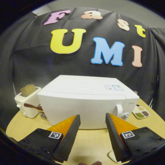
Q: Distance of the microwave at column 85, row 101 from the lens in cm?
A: Close to 26.3cm.
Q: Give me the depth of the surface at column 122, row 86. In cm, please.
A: The depth is 36.6cm.
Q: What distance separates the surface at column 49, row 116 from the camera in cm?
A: Looks like 30.7cm.
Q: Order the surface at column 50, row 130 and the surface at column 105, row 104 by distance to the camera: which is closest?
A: The surface at column 50, row 130, it seems.
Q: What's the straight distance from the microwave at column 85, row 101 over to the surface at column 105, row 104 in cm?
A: Looks like 8.5cm.
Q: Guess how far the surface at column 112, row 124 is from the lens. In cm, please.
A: Roughly 9.0cm from the viewpoint.
